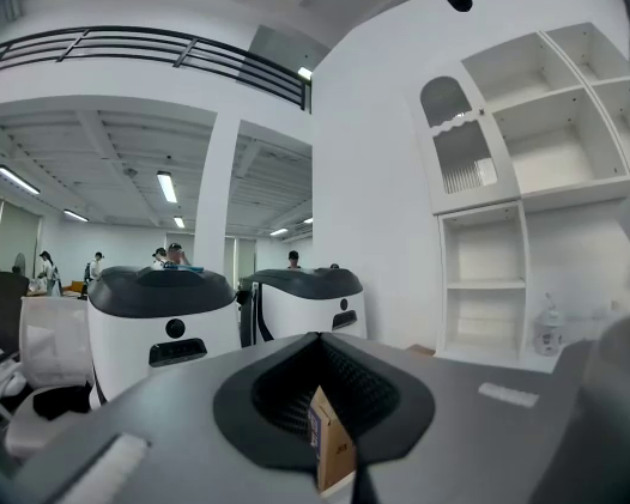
(1) Depth estimate for pixel 375,131, please. Report lengths in cm. Just the number.
Solution: 105
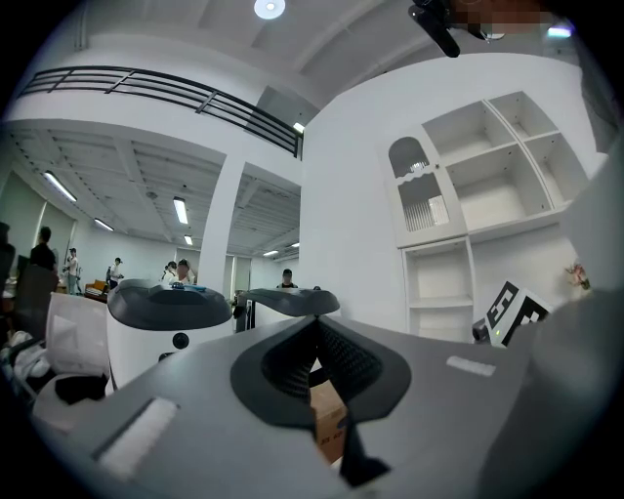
(2) Depth estimate for pixel 322,228, please. Report lengths in cm. Just the number.
Solution: 137
